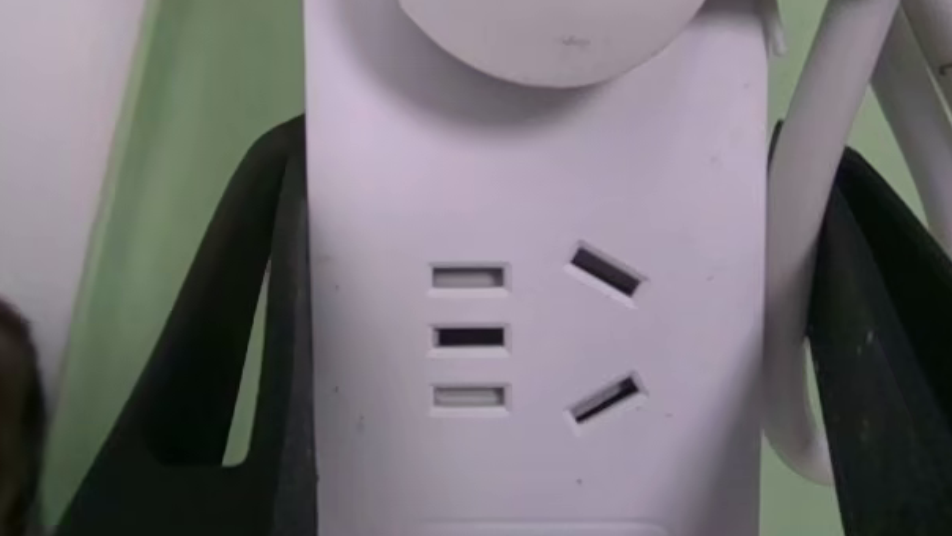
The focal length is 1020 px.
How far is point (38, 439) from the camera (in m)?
0.24
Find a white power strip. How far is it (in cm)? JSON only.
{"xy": [533, 213], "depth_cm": 11.4}
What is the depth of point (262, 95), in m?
0.24
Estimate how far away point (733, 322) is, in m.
0.12
